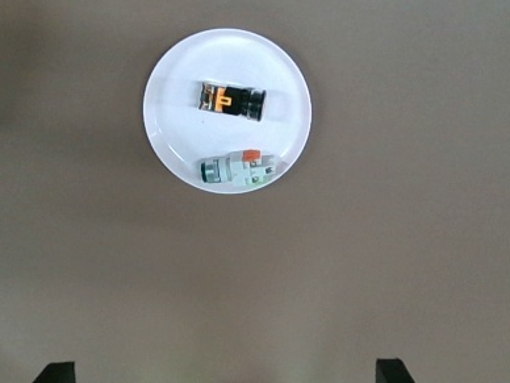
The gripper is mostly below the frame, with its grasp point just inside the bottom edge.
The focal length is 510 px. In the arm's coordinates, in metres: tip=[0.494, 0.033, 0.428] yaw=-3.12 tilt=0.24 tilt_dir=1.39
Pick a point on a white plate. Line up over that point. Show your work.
White plate: at (184, 137)
Going straight down, the gripper lands at: (263, 110)
Offset right in the image ≈ -0.091 m
Offset up in the image ≈ -0.037 m
Image right, in the arm's axes = (cos(yaw), sin(yaw)) = (cos(-3.12), sin(-3.12)) = (-1.000, -0.022)
Image up, in the arm's axes = (-sin(yaw), cos(yaw)) = (0.022, -1.000)
Move = offset right × image right + offset up × image up = -0.091 × (-1.000, -0.022) + (-0.037) × (0.022, -1.000) = (0.090, 0.039) m
Target = tip + move = (0.494, 0.033) + (0.090, 0.039) = (0.584, 0.072) m
Distance to move = √(0.090² + 0.039²) = 0.098 m
Lined up already (within 0.02 m)? 0.098 ≥ 0.02, so no
